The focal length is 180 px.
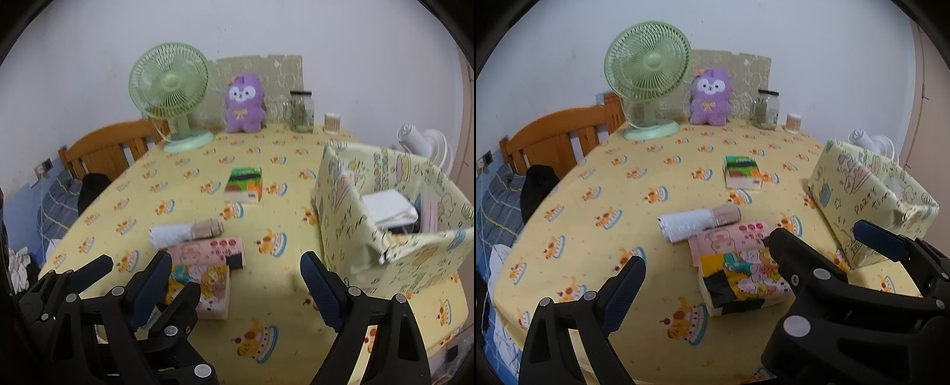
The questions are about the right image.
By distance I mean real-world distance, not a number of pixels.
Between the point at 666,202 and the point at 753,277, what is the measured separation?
0.155m

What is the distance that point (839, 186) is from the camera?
0.189 m

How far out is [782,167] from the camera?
34.7 centimetres

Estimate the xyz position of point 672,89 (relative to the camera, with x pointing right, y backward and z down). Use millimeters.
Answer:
(-111, -391, -304)

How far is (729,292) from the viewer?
12.3cm

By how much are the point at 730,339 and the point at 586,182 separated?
1.083 feet

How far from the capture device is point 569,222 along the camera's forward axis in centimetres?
19.6

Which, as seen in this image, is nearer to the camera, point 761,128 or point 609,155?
point 609,155

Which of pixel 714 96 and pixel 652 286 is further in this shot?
pixel 714 96

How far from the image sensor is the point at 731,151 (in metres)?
0.389

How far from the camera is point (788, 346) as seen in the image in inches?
1.41

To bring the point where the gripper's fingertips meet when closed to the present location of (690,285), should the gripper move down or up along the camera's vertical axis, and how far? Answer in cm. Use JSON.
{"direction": "down", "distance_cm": 3.5}

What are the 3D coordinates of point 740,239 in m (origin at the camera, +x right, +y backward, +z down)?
(0.026, -0.184, 0.033)

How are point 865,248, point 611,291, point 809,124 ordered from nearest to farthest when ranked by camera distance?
point 611,291 < point 865,248 < point 809,124

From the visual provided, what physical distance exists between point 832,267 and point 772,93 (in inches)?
23.65

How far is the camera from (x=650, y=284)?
0.149 meters

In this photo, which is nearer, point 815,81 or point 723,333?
point 723,333

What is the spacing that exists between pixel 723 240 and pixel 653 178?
0.571 feet

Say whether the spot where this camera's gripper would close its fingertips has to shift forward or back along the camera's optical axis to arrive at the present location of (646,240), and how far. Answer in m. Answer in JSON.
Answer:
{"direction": "forward", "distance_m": 0.058}

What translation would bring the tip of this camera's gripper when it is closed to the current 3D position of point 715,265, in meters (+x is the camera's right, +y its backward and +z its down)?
(0.000, -0.011, 0.012)

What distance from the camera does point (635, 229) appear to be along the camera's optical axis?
200mm

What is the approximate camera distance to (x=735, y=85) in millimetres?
570

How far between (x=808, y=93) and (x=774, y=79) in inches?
6.60

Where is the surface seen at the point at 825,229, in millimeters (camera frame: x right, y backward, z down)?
(150, -214, 30)

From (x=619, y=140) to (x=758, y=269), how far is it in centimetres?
49.9

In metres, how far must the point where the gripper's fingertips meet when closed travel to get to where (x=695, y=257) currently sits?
0.044

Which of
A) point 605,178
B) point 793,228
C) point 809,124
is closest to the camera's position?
point 793,228
